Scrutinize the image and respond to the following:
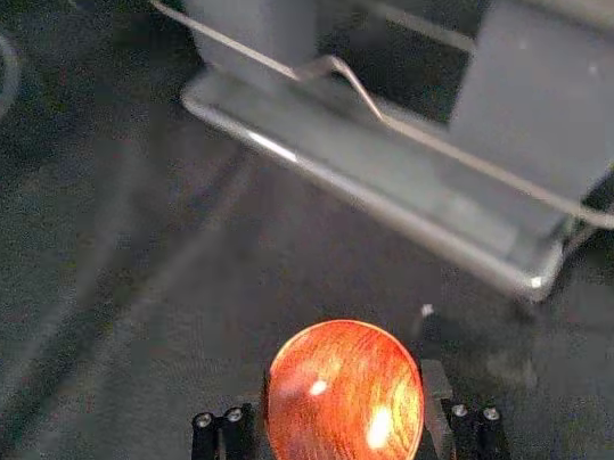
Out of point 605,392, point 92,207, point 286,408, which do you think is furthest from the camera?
point 92,207

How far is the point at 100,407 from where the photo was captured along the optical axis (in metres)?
0.231

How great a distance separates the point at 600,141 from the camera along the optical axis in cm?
14.7

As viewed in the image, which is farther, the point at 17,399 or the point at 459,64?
the point at 459,64

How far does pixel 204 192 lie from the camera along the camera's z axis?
273 mm

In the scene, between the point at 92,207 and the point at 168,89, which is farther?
the point at 168,89

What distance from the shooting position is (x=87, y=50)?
1.095 feet

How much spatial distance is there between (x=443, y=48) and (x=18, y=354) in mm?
330

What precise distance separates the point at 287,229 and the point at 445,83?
15.1cm

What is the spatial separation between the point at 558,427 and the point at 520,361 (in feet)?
0.109

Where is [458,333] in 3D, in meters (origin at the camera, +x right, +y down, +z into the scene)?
(0.078, 0.053, 0.232)

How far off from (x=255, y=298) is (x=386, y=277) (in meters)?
0.072

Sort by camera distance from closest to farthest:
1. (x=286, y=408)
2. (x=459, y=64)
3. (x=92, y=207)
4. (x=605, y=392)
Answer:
(x=286, y=408), (x=605, y=392), (x=92, y=207), (x=459, y=64)

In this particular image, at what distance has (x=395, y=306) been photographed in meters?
0.239

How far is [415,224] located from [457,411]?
4.86 inches

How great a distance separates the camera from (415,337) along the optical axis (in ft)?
0.764

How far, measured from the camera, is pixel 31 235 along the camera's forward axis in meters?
0.269

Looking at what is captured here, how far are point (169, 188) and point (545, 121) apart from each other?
8.20 inches

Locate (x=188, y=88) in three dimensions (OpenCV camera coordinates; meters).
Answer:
(-0.079, -0.094, 0.295)

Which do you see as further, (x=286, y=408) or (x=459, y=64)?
(x=459, y=64)

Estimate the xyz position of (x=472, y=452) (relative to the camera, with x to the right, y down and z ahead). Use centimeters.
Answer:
(4.5, 6.0, 12.2)

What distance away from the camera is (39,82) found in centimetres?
31.9

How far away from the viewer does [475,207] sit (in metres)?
0.247
